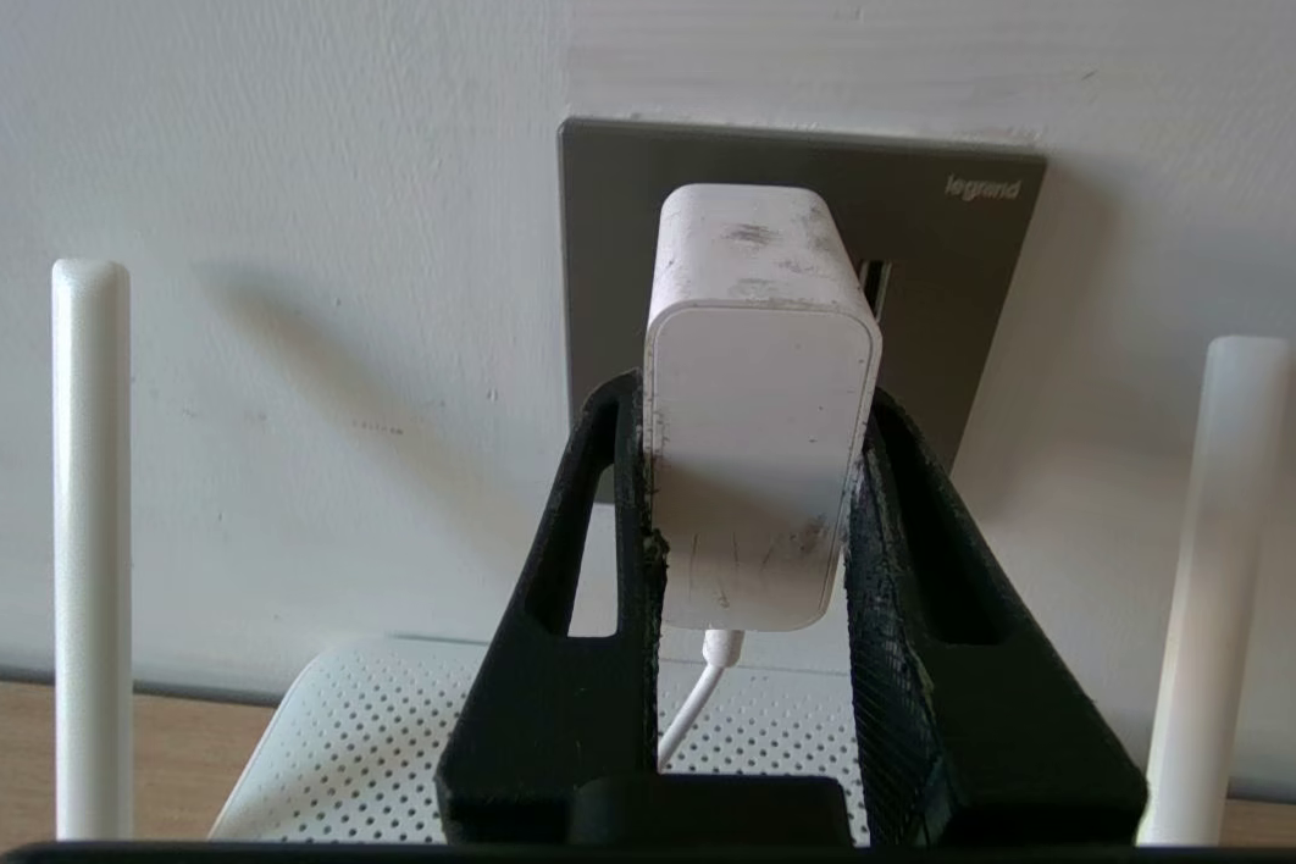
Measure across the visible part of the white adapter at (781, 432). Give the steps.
Physical size ≈ 2.9 cm
Edge pixels: (643, 422), (863, 439)
Apparent size = √((863 − 643)² + (439 − 422)²) = 221 px
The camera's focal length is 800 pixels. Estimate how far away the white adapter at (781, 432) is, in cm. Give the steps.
Depth = focal length × physical size / apparent size = 800 × 2.9 / 221 = 10.5 cm
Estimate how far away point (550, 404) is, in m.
0.179
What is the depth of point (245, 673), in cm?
23.6
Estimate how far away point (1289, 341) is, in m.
0.164
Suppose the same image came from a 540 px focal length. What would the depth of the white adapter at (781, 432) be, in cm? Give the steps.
Depth = focal length × physical size / apparent size = 540 × 2.9 / 221 = 7.1 cm
